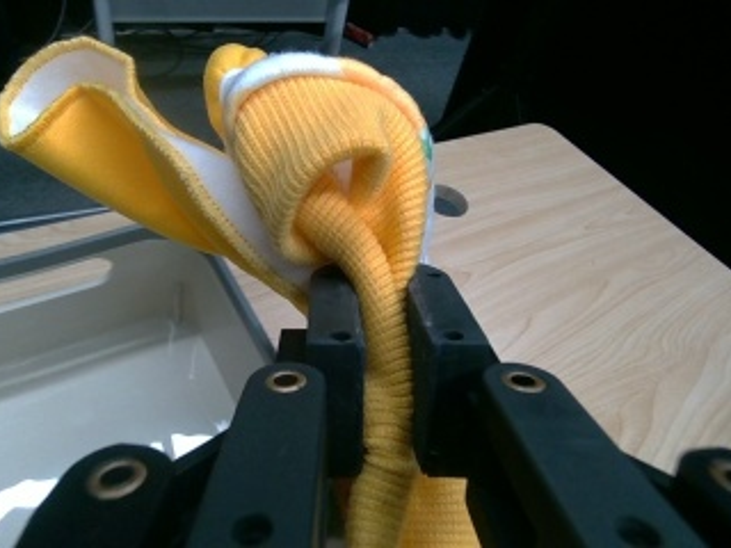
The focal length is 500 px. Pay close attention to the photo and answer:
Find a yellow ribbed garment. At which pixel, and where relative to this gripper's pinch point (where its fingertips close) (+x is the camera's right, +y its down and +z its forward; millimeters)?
(364, 206), offset (-1, -22, -10)

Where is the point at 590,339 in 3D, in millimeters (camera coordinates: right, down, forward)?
(191, 56, 438)

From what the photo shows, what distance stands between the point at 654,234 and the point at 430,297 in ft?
1.853

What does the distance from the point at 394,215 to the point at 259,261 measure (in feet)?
0.114

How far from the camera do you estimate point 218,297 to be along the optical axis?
290 millimetres

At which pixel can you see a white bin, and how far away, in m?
(12, 377), 0.286 m

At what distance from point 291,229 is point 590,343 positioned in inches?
15.67

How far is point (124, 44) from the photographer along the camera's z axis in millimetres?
1747

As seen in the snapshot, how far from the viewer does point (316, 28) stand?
2042 mm

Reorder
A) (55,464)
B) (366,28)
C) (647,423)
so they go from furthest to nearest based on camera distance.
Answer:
(366,28) → (647,423) → (55,464)

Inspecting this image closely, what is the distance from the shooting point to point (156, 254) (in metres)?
0.297

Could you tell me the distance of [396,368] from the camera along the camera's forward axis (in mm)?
93

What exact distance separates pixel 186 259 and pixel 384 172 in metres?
0.234

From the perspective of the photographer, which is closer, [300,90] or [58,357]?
[300,90]

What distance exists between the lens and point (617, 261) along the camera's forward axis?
0.519m

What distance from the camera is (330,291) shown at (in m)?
0.096

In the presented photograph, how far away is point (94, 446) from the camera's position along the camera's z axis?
27.7cm

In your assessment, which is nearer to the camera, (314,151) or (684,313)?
(314,151)

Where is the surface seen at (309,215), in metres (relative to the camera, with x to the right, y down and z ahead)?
(-0.011, -0.012, 0.099)
